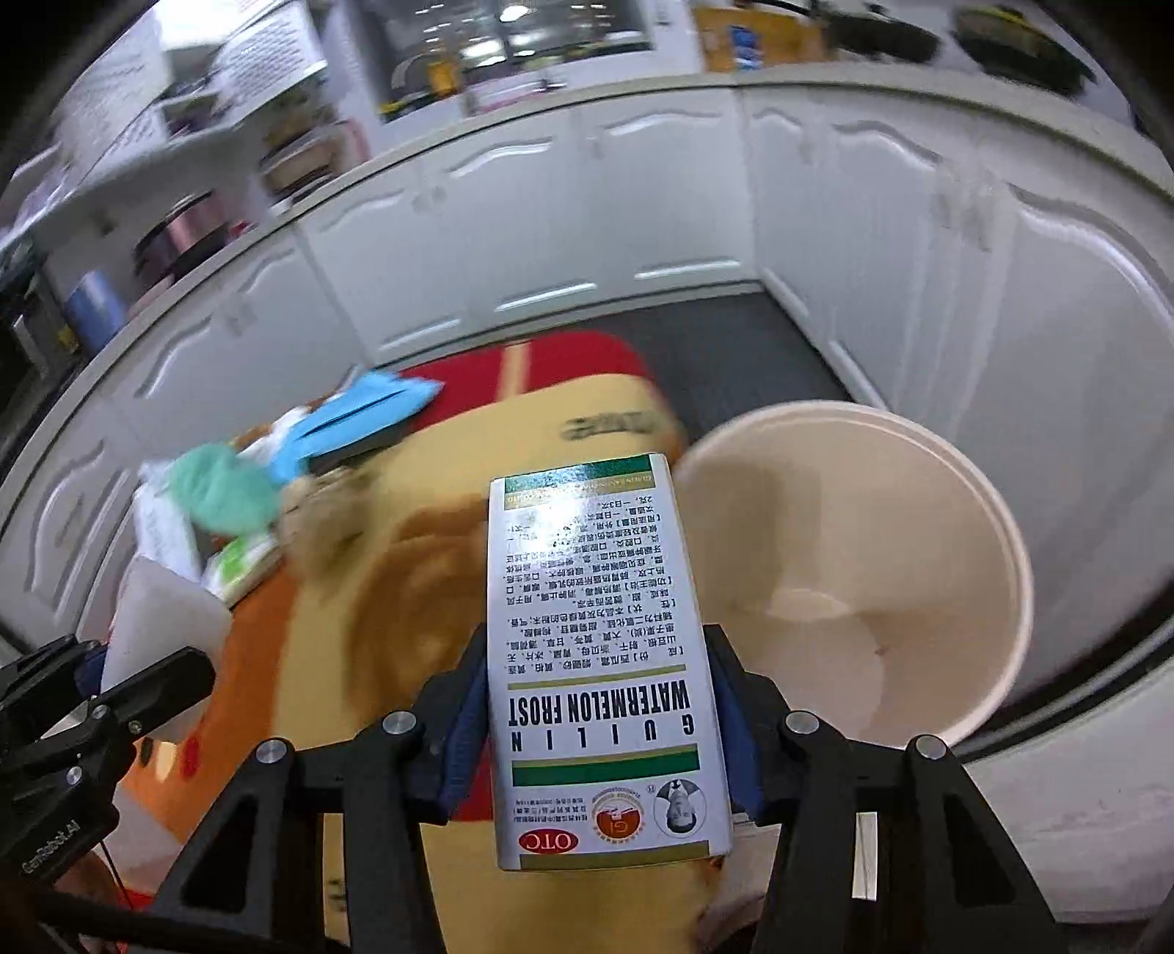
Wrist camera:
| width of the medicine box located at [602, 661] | 4.8 cm |
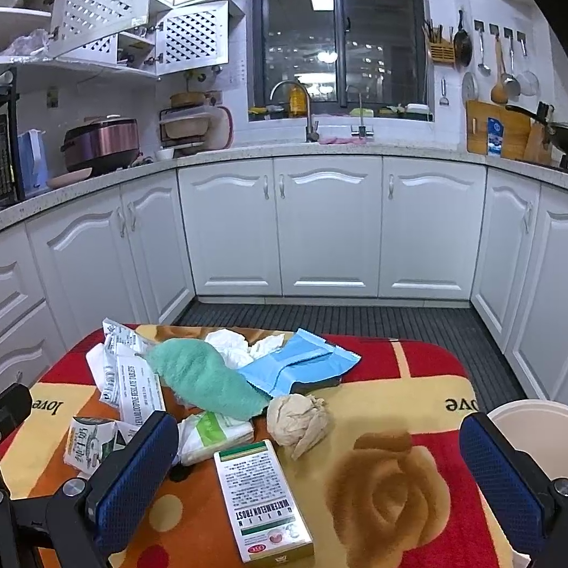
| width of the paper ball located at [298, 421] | 5.8 cm |
